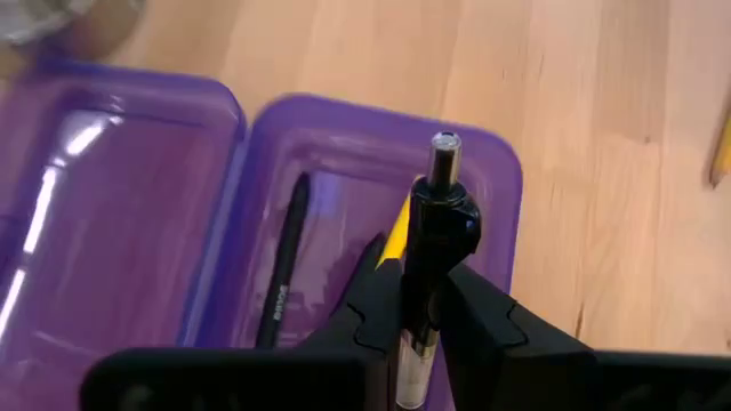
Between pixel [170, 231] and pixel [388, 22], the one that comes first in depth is pixel [170, 231].
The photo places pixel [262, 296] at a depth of 20 centimeters.
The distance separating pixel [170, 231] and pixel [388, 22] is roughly 19 centimeters.
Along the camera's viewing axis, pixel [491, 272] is 20 centimeters out.
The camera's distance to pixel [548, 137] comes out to 23 centimeters.
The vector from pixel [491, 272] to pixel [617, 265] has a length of 8 centimeters.
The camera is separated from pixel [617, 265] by 22 centimeters.
